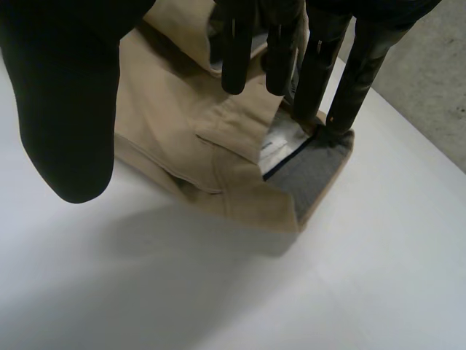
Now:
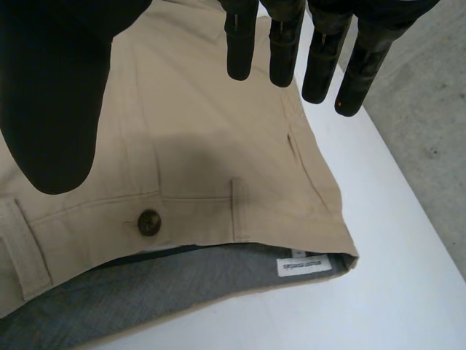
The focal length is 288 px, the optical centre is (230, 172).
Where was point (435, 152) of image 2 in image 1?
[463, 110]
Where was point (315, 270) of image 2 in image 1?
moved
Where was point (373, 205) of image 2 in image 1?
[415, 174]
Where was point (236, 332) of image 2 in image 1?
[298, 330]
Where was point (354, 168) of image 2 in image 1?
[380, 139]
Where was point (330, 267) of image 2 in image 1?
moved
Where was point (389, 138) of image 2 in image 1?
[406, 110]
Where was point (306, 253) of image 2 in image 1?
moved
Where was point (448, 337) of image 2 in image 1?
out of view
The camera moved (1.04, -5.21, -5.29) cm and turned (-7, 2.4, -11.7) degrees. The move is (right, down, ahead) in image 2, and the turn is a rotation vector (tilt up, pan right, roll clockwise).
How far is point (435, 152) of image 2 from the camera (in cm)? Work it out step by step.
In image 1: (463, 110)
Lens distortion: small
Without the rotation = (463, 110) rotated by (7, -2.4, 11.7) degrees = (460, 123)
Disparity in y = 123 - 152 = -29 px
Pixels from centre = 123 - 172 = -49 px
Depth = (focal length × move down - pixels from centre × move ahead) / disparity = (288 × (-5.21) - (-49) × (-5.29)) / (-29) = (-1500.48 - 259.21) / (-29) = -1759.69 / (-29) = 60.7 cm
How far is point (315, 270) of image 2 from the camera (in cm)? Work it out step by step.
In image 1: it moved, so can't triangulate
Depth by eye ≈ 31.1 cm
